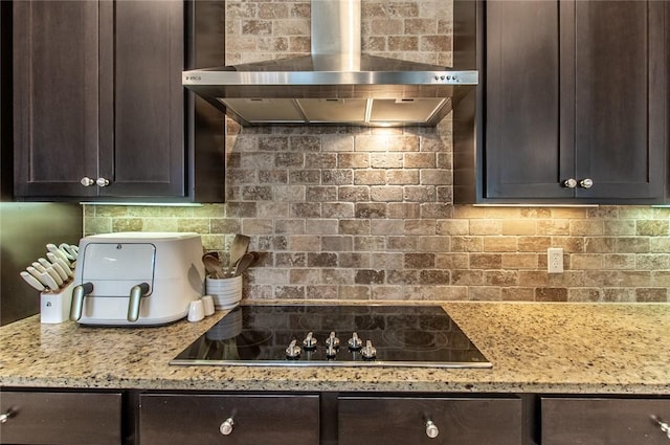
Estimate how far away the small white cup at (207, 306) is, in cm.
145.3
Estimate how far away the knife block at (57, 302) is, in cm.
134.3
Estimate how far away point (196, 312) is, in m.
1.379
